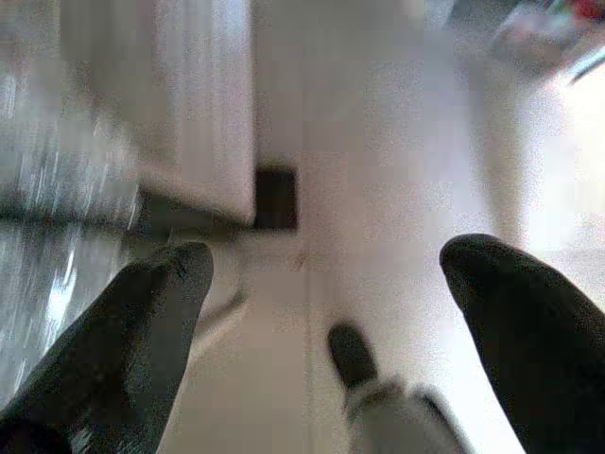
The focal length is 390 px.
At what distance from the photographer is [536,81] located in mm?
664

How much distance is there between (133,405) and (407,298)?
0.641m

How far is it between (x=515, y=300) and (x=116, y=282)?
0.254ft

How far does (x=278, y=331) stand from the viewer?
0.671 metres

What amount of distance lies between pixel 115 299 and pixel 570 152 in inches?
30.58

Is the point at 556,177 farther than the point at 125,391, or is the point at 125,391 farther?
the point at 556,177

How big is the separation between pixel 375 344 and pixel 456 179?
32.1 cm

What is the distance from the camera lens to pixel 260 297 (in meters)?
0.680

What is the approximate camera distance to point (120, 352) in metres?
0.060

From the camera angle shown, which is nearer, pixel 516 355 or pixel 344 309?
pixel 516 355

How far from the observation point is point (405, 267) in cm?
67.2

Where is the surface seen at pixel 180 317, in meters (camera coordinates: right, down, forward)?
(-0.027, 0.019, 0.082)

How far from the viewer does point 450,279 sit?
0.334ft

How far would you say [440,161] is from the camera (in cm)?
67.5

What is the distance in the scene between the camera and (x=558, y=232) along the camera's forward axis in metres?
0.656

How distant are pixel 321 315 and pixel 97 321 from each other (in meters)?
0.624

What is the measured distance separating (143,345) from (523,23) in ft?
2.163

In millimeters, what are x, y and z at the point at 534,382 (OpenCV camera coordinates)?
(41, 28, 68)

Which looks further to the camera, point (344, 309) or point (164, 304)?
point (344, 309)

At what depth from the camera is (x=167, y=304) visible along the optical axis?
7.5 cm

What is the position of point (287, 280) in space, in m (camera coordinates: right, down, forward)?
(-0.032, 0.096, 0.678)
